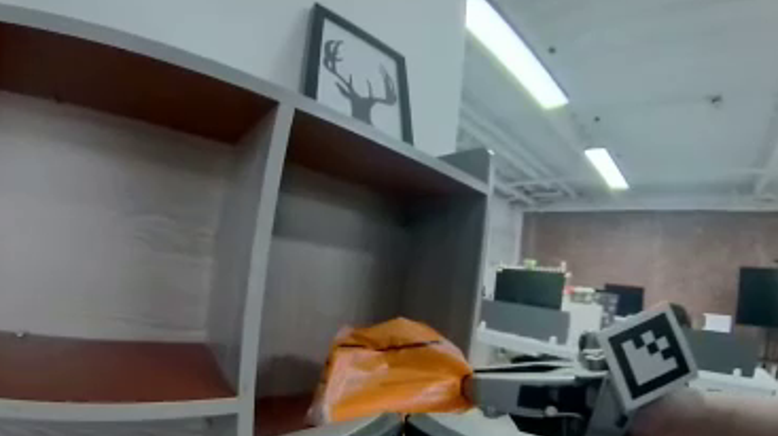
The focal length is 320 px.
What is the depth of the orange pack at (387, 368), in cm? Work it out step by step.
Real size ≈ 13.2 cm
Edges: (323, 374), (464, 361)
Size in pixels = √((464 - 323)² + (374 - 361)²) = 142 px
Distance = focal length · real size / size in pixels = 320 · 13.2 / 142 = 29.7 cm
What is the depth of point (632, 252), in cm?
381.9
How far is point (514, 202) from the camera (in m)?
5.144
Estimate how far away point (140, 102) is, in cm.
20.0
